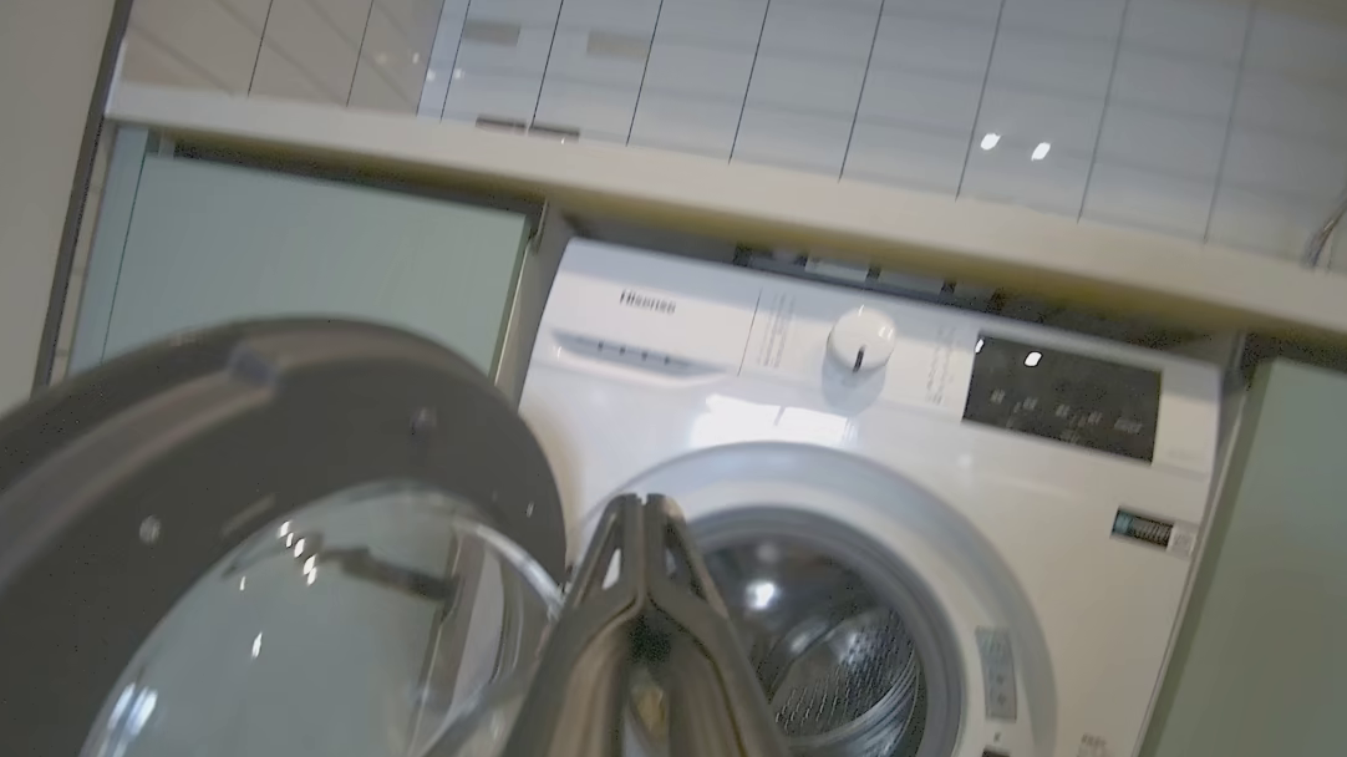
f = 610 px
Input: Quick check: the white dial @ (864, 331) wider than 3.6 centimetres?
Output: yes
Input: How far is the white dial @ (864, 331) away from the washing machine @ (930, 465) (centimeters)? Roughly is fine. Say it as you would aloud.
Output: twelve centimetres
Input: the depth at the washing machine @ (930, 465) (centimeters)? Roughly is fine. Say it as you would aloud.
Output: fifty centimetres
